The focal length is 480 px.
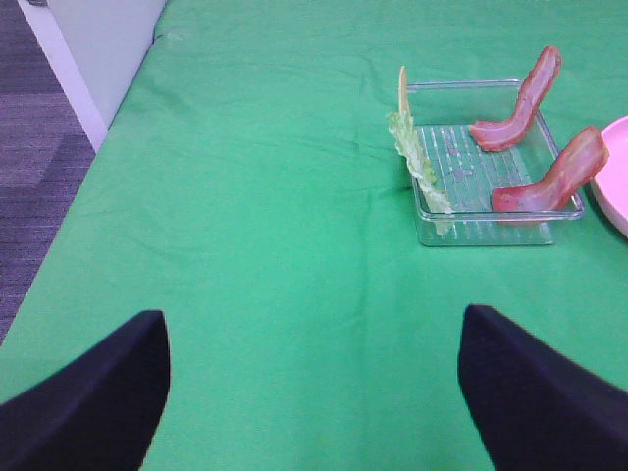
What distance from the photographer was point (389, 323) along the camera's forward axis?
0.394 meters

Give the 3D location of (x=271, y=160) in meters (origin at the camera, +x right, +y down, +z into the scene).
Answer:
(-0.044, -0.059, 0.528)

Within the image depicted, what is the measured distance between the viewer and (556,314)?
0.392 m

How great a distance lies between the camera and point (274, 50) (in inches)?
26.59

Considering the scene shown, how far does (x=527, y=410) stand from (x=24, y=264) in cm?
156.1

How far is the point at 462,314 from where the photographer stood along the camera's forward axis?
396mm

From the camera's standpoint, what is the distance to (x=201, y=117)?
0.583m

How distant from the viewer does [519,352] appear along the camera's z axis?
0.093m

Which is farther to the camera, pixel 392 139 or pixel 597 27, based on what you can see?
pixel 597 27

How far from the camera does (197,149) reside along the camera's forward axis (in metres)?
0.545

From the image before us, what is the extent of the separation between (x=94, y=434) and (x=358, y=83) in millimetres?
576

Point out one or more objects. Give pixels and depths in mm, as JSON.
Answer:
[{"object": "floor", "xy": [39, 167], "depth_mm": 1654}]

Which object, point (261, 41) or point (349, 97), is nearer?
point (349, 97)

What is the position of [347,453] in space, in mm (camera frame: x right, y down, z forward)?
(24, 163, 332)

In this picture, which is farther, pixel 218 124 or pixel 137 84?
pixel 137 84

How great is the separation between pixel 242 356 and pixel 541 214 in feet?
0.881

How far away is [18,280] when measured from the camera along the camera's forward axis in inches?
53.35

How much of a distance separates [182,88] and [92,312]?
323 mm
